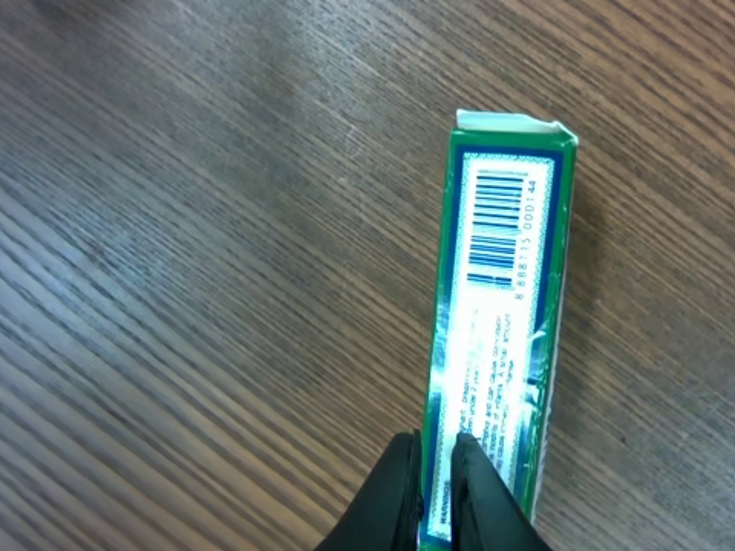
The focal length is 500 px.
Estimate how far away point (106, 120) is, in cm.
14.1
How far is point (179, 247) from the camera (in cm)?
14.2
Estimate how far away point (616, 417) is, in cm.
13.3
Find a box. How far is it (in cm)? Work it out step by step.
Location: (512, 150)
Edges: (434, 328), (556, 339)
Span in the image = √((556 - 434)² + (339 - 328)²) = 122 px
Real span ≈ 2.2 cm
Distance = focal length · real span / span in the image = 500 · 2.2 / 122 = 9.0 cm
